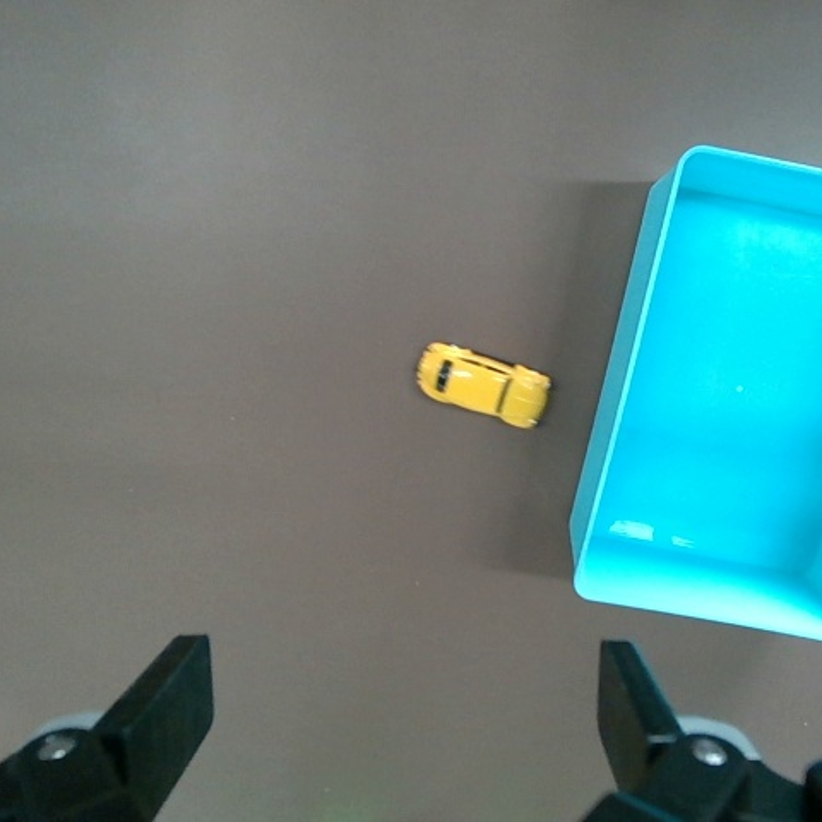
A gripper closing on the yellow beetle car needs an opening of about 4.3 cm.
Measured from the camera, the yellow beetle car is 52.7 cm away.
